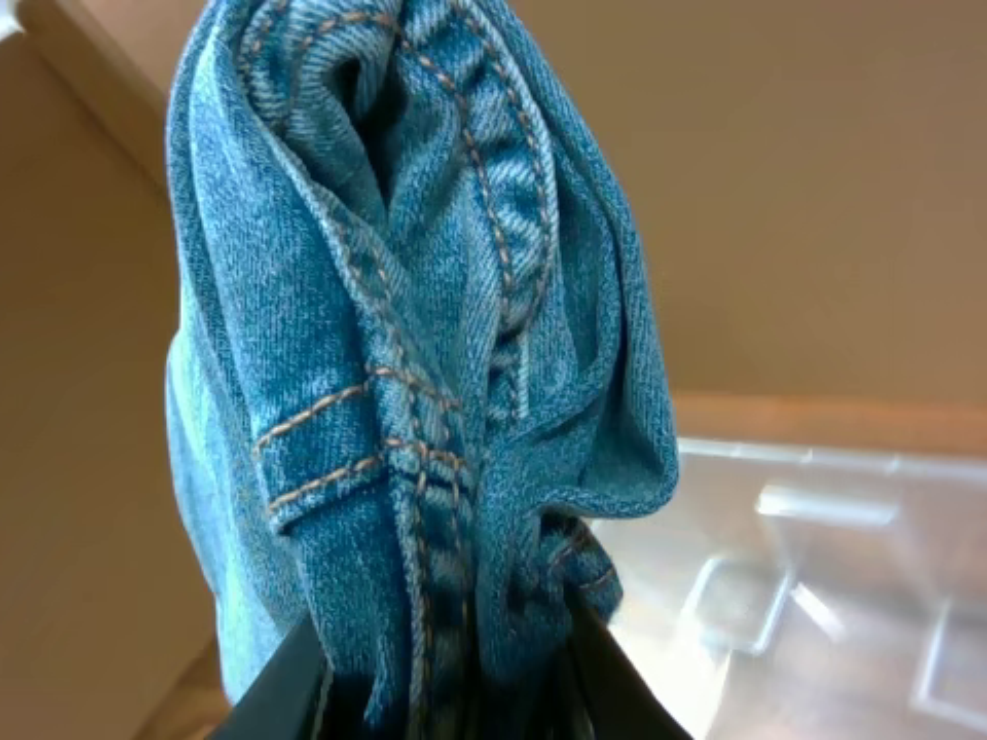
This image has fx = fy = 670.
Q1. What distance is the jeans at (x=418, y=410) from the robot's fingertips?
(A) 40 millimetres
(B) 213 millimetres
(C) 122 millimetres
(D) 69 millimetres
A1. (A) 40 millimetres

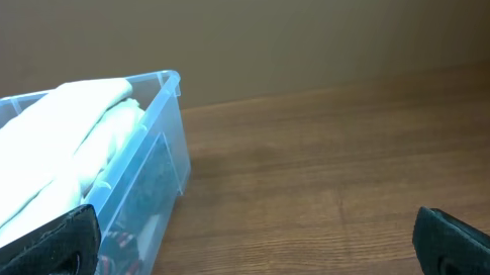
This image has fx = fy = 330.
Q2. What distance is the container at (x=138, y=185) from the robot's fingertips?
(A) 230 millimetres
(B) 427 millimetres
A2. (A) 230 millimetres

